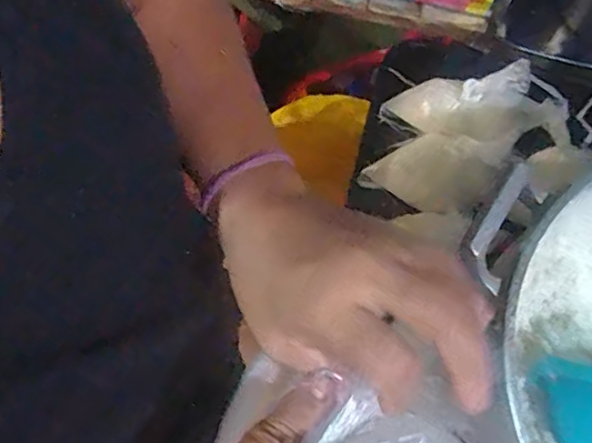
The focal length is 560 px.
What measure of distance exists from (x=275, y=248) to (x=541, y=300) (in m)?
0.274

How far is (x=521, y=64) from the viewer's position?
0.522 m

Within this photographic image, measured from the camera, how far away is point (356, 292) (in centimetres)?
22.7

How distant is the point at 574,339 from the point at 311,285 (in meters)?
0.288

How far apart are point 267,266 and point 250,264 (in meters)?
0.012

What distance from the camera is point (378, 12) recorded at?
596 millimetres

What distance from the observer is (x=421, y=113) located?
58.5 centimetres

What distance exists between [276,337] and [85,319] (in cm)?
10.4

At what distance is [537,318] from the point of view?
0.431 meters

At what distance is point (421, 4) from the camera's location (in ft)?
1.925

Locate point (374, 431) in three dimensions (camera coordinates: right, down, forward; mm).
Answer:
(37, 101, 271)

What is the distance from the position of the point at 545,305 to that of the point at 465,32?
12.13 inches

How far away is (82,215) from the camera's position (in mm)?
295

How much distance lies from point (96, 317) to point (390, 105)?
16.40 inches

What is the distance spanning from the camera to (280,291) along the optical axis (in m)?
0.243

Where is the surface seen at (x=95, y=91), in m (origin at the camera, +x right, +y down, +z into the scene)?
(-0.105, -0.068, 0.291)

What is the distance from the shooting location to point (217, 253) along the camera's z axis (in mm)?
360

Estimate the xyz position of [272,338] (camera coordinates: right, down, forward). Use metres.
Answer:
(-0.011, 0.055, 0.263)
